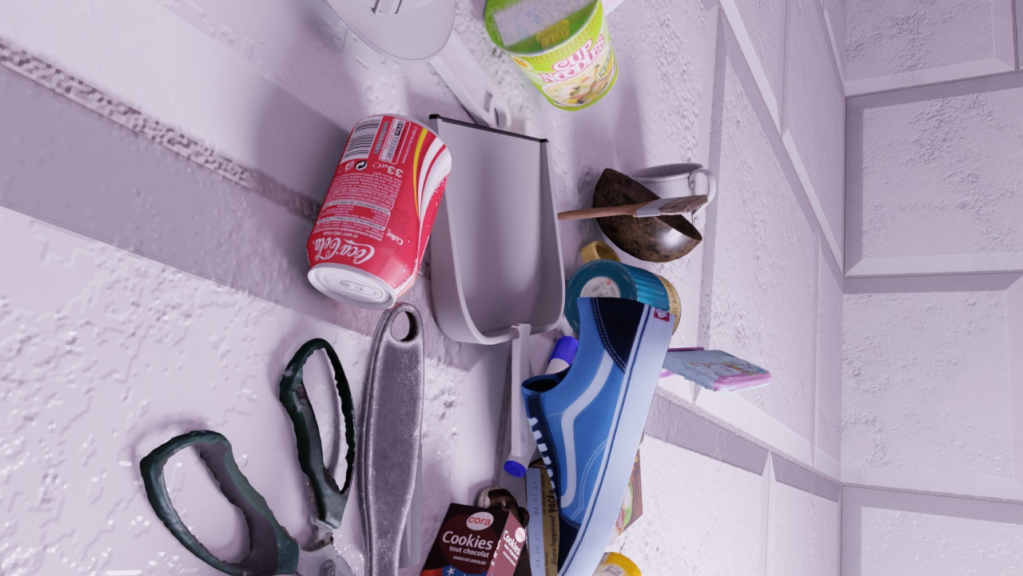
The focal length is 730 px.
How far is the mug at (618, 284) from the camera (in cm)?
72.5
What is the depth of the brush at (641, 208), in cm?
64.3
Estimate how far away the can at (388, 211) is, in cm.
43.2
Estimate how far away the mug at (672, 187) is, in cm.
82.6
